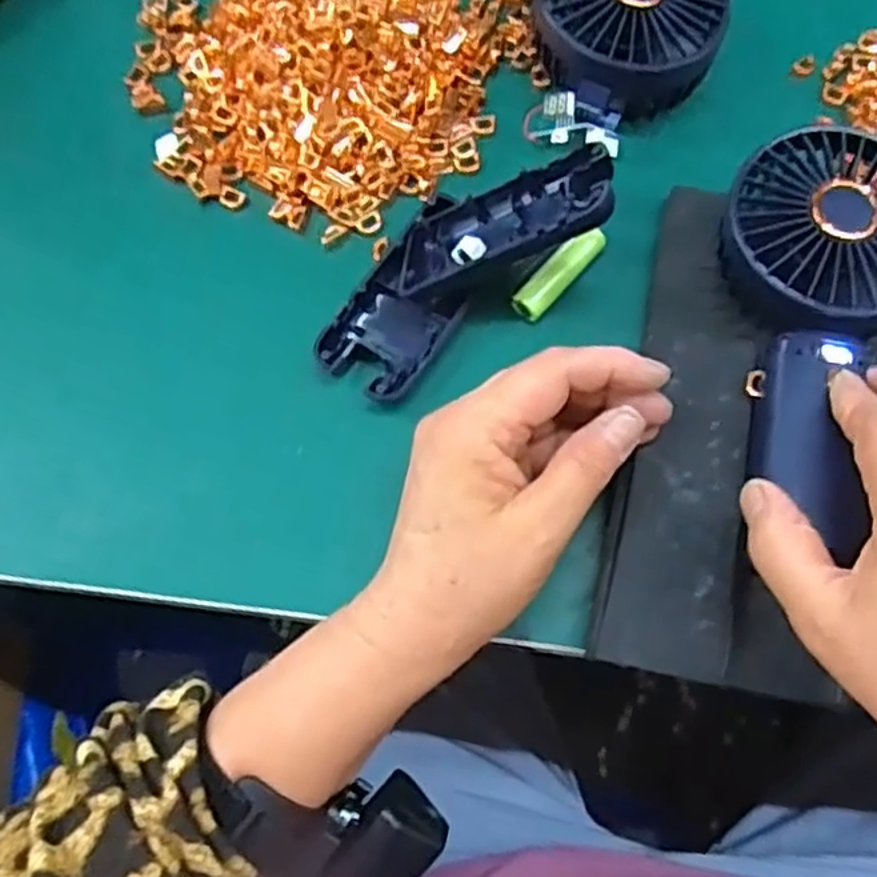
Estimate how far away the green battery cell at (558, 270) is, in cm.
36.5
